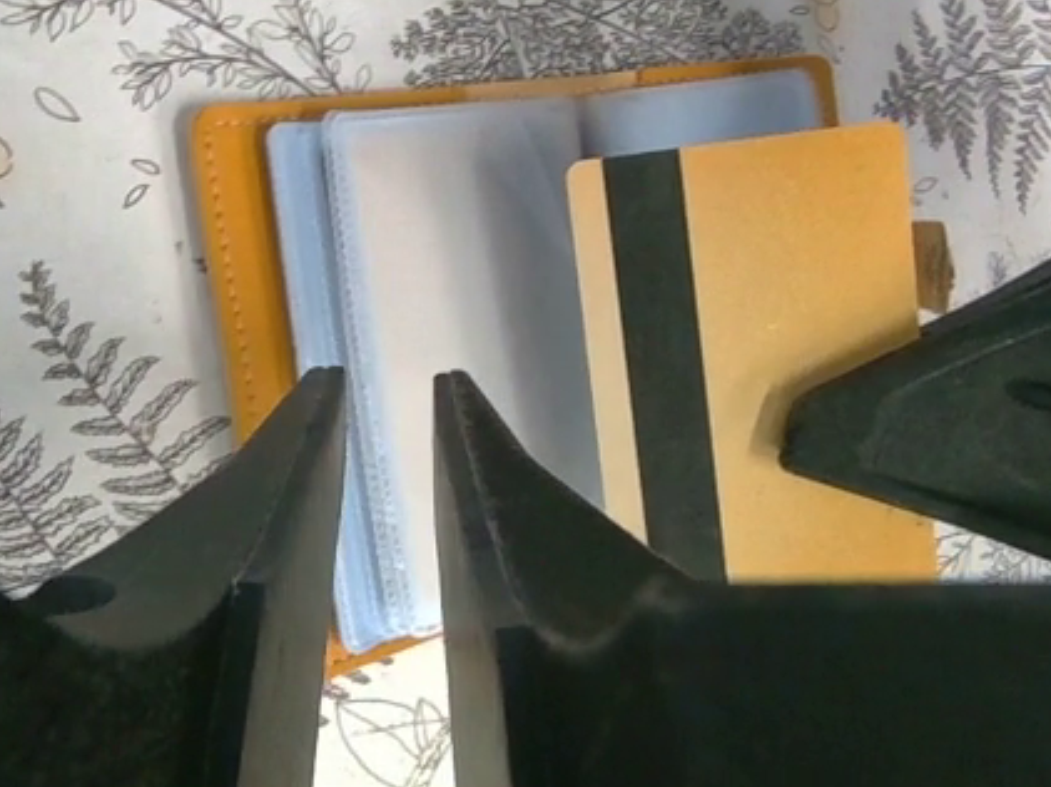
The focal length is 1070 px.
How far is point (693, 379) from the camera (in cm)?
17.8
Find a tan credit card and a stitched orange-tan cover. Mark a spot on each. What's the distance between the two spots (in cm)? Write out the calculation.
Tan credit card: at (740, 235), depth ≈ 17.4 cm
Stitched orange-tan cover: at (227, 153), depth ≈ 19.1 cm
Difference across the image ≈ 8.8 cm
Depth difference = 19.1 − 17.4 = 1.7 cm
Straight-line distance = √(difference across the image² + depth difference²) = √(8.8² + 1.7²) = 9.0 cm
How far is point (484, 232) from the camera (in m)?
0.21
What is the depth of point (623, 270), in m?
0.18
